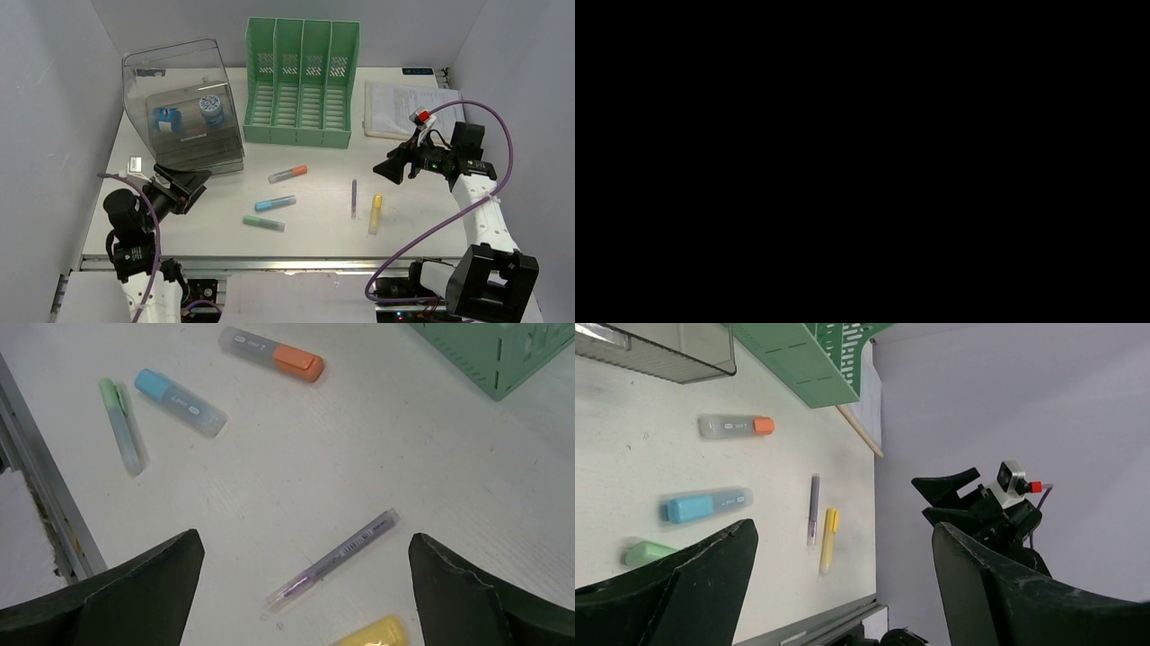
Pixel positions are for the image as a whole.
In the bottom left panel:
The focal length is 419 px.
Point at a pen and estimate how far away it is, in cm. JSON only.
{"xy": [331, 558], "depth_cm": 31.6}
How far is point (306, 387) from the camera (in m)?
0.375
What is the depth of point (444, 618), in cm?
11.0
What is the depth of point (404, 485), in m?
0.319
